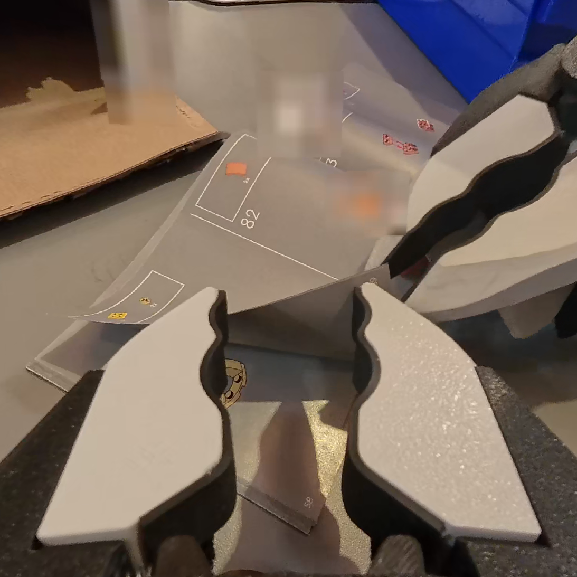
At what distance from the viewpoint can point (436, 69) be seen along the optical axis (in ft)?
1.400

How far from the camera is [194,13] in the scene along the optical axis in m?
0.395

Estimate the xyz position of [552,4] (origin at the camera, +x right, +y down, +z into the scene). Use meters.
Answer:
(0.180, -0.192, 0.307)

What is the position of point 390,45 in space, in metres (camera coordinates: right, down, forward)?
(0.101, -0.236, 0.439)

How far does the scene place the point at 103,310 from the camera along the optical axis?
0.186m

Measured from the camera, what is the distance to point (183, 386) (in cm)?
8.7

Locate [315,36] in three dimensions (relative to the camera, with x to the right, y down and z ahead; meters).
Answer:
(0.025, -0.231, 0.416)

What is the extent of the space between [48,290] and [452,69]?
1.278 feet

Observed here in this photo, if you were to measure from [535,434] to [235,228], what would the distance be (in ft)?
0.545

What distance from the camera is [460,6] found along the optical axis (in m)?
0.383

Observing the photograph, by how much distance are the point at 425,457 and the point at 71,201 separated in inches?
8.67

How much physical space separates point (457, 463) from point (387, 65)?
417 mm

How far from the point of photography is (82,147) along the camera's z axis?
0.829 ft

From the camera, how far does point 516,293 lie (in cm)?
13.0

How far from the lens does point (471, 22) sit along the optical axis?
374 mm

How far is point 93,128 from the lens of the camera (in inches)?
10.43
